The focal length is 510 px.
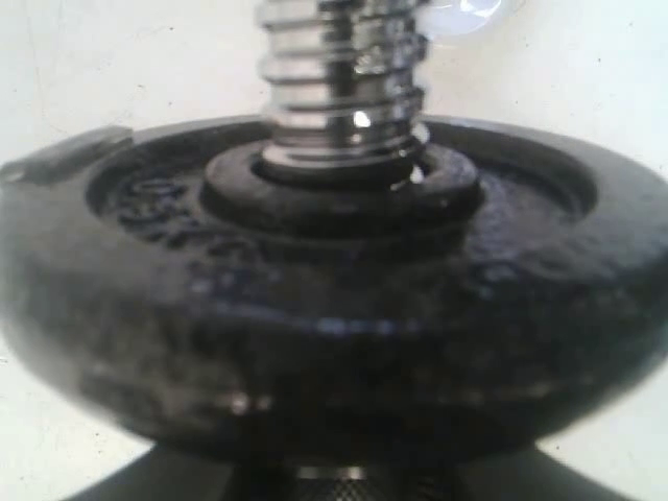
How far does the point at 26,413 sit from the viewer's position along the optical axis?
0.165 m

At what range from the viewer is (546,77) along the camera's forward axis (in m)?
0.209

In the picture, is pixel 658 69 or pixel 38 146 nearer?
pixel 38 146

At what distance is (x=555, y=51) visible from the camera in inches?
8.26

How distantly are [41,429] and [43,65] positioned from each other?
11.8 centimetres

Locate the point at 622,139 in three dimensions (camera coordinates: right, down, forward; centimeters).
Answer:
(11.9, -3.6, 21.3)

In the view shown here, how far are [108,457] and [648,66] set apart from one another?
0.833 ft

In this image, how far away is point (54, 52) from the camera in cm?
17.3

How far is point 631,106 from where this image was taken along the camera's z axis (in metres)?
0.214

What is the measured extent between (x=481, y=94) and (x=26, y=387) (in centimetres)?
19.1

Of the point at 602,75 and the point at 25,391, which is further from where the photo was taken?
the point at 602,75

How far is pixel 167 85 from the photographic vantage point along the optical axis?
0.179 m

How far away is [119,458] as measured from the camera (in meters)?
0.169

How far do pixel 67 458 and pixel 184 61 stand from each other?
137 mm

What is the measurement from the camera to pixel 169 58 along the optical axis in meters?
0.180

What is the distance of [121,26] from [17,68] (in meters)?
0.036

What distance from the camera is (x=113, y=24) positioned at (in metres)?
0.177

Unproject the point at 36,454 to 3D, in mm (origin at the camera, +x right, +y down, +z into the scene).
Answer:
(-94, 72, 164)

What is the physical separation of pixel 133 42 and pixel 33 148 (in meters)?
0.048

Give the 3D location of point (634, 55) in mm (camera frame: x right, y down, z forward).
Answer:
(126, -71, 216)
